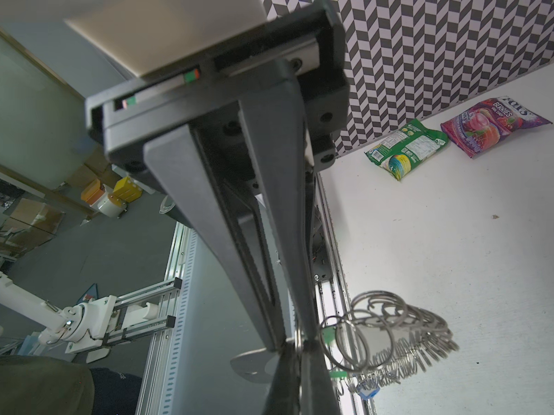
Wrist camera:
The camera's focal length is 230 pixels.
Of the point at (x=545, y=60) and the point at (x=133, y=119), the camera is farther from the point at (x=545, y=60).
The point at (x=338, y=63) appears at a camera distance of 0.099 m.
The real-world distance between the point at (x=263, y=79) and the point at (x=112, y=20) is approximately 0.043 m.
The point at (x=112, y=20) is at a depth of 0.068 m.
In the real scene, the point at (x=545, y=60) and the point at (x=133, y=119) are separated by 0.919 m, point to point.
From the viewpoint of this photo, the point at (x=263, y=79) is 0.081 m away.
